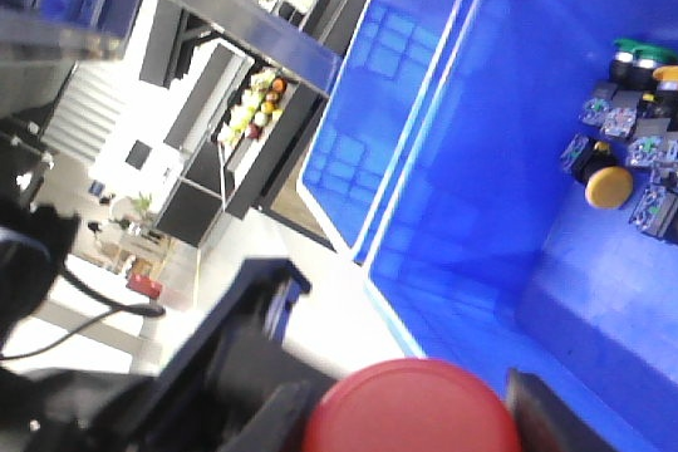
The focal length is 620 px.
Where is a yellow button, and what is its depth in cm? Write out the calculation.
Position in the image: (609, 187)
Edge pixels: (608, 167), (608, 207)
Apparent size = 207 − 167 = 40 px
Actual size ≈ 3.4 cm
Depth = focal length × actual size / apparent size = 620 × 3.4 / 40 = 52.7 cm
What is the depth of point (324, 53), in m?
0.984
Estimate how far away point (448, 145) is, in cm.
54.7
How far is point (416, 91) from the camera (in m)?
0.982
